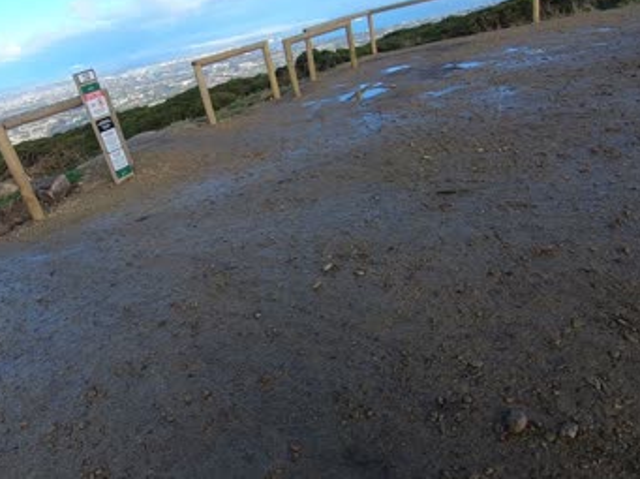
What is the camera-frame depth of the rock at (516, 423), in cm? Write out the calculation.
Edge pixels: (514, 408), (514, 435)
Real size across the line of sight ≈ 11.3 cm
Apparent size = 435 - 408 = 27 px
Focal length ≈ 560 px
Distance from the camera = focal length × real size / apparent size = 560 × 11.3 / 27 = 234.4 cm
